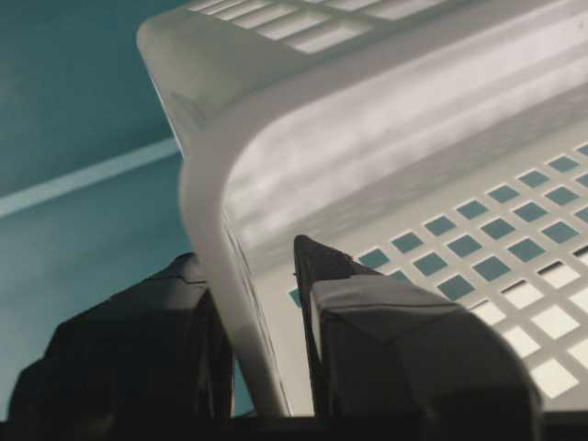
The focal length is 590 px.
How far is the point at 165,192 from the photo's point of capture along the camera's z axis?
1.561ft

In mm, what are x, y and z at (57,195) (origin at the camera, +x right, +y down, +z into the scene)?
(-172, -17, 443)

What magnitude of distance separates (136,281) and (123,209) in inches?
2.61

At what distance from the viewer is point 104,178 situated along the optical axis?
0.45 metres

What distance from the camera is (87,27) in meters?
0.41

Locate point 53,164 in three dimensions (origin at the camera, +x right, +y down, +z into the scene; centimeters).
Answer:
(-17.1, -3.9, 43.3)

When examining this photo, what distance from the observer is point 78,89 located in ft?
1.38

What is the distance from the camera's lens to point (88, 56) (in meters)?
0.41

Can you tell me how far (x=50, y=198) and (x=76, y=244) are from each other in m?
0.04

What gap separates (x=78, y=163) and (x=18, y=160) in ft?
0.14

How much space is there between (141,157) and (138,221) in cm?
5.4

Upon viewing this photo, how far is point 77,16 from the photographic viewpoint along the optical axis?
0.40m

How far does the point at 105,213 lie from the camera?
0.46 metres

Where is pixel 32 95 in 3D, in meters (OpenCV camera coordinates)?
(-0.176, -0.086, 0.410)

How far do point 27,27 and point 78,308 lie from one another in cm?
22.3

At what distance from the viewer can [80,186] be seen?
44.7 cm

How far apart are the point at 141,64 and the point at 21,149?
10.6cm

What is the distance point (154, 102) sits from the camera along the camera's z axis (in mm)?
444
